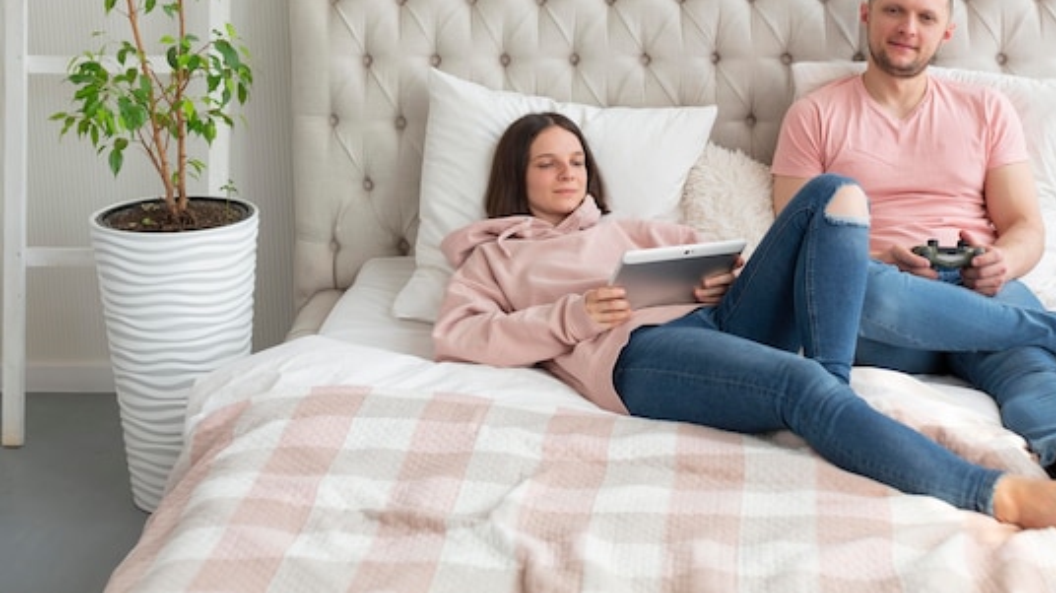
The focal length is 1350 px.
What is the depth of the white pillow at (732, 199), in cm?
259.8
